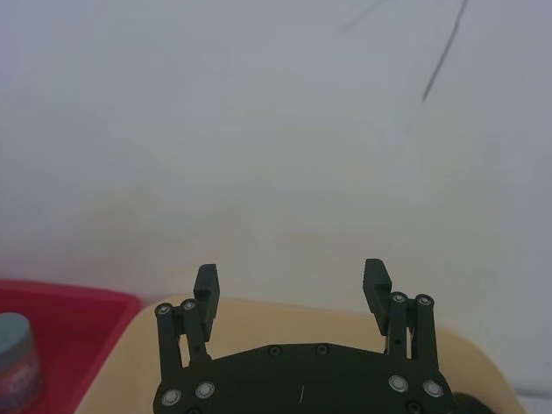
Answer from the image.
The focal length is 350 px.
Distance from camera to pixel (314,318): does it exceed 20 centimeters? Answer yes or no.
yes
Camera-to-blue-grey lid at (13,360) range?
roughly 28.2 centimeters
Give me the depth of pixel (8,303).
roughly 35.5 centimeters
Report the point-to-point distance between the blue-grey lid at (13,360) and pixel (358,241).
roughly 31.4 centimeters
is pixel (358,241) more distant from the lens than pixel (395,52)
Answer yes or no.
yes
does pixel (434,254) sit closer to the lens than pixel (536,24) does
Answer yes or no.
no
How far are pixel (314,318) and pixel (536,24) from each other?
roughly 29.9 centimeters
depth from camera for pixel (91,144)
roughly 30.5 centimeters
